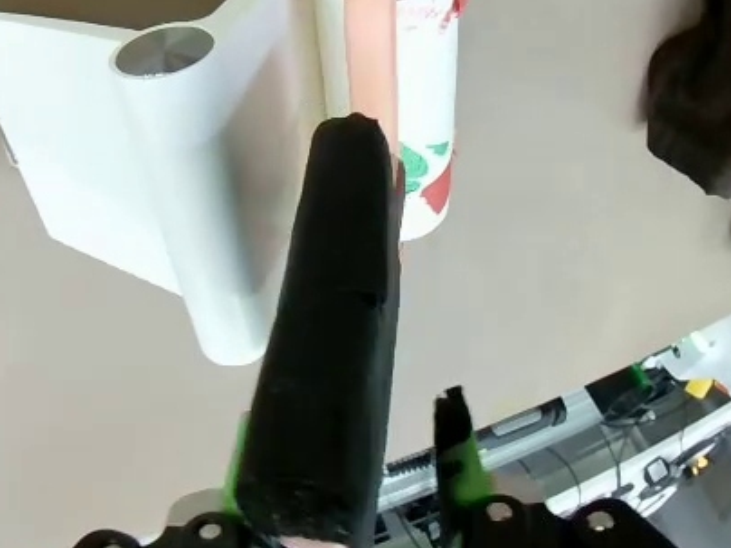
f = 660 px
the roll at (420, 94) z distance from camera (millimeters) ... 197
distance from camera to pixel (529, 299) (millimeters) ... 420
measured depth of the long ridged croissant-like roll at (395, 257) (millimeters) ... Not found.
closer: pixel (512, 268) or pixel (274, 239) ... pixel (274, 239)
